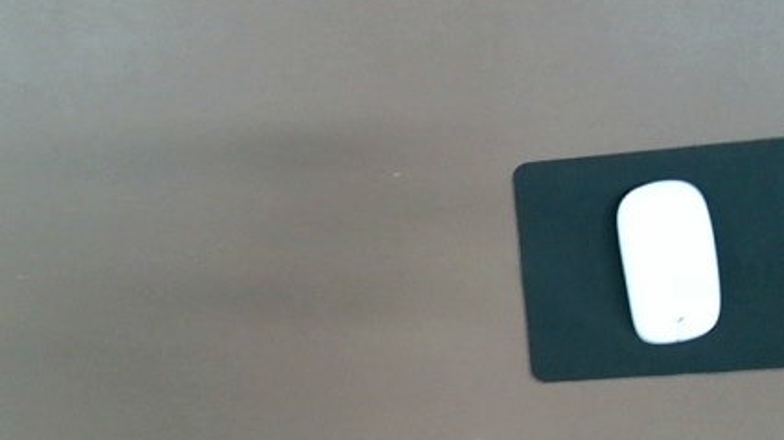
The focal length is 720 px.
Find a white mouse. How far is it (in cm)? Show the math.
Location: (663, 218)
Edges: (657, 181), (683, 341)
Size in pixels = √((683 - 657)² + (341 - 181)²) = 162 px
Real size ≈ 11.4 cm
Distance from the camera = focal length · real size / size in pixels = 720 · 11.4 / 162 = 50.7 cm
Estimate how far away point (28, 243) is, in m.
0.543
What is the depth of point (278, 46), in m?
0.474
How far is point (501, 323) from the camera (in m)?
0.517
